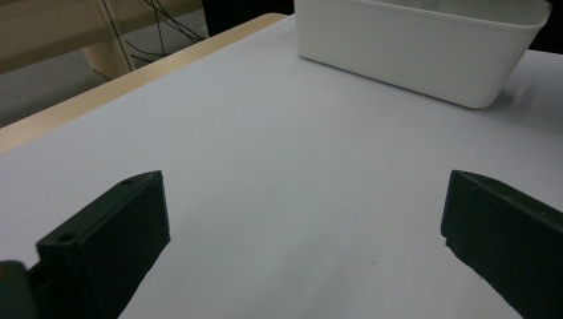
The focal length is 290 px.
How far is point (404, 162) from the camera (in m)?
0.274
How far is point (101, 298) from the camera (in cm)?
6.1
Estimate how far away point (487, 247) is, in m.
0.079
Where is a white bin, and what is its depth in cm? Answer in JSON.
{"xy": [426, 49], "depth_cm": 31.2}
